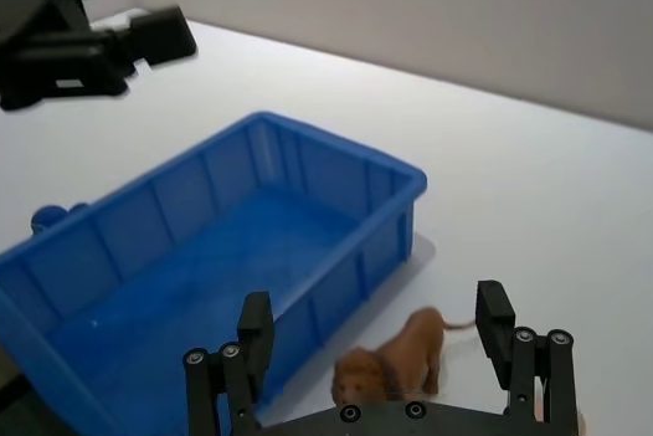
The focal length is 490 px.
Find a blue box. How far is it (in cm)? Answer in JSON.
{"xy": [339, 143], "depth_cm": 38.3}
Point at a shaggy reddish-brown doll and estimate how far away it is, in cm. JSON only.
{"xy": [390, 363], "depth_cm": 24.1}
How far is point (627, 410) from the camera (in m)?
0.273
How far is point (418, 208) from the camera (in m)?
0.421
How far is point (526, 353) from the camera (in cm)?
14.2
